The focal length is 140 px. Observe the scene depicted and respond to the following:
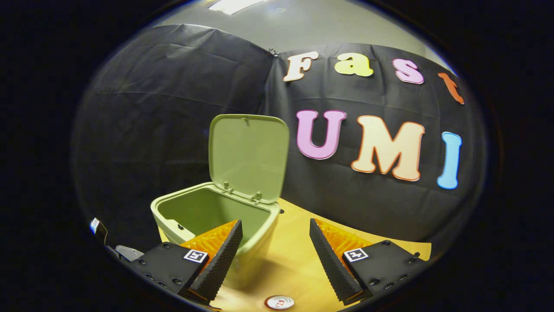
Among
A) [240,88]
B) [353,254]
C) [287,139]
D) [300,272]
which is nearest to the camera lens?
[353,254]

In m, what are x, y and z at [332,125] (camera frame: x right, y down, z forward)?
(0.299, -0.251, 0.631)

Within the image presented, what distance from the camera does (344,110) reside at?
57.8 centimetres

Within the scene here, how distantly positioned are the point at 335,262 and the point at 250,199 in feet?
0.713

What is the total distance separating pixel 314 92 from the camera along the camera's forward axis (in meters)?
0.685

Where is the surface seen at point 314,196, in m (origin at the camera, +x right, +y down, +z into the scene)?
(0.224, 0.161, 0.713)

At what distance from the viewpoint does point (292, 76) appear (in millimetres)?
781

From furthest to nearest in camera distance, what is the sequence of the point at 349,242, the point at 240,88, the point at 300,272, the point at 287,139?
the point at 240,88 → the point at 300,272 → the point at 287,139 → the point at 349,242

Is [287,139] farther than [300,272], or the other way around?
[300,272]

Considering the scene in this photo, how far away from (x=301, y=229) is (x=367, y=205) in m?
0.323

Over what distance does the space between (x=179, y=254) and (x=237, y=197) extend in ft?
0.717

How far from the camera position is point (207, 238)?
9.9cm

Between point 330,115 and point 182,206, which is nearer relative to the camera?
point 182,206

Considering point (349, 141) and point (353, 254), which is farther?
point (349, 141)

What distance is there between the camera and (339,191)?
0.615m

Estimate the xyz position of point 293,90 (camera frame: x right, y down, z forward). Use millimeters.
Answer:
(138, -584, 787)

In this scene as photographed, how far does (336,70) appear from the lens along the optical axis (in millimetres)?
562

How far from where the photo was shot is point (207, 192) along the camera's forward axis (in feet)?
0.958

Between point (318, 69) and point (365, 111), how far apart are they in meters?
0.453

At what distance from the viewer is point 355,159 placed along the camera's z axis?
55.7 centimetres

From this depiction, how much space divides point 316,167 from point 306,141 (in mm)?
168

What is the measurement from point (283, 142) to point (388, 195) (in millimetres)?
554

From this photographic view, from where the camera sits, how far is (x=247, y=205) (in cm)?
26.6
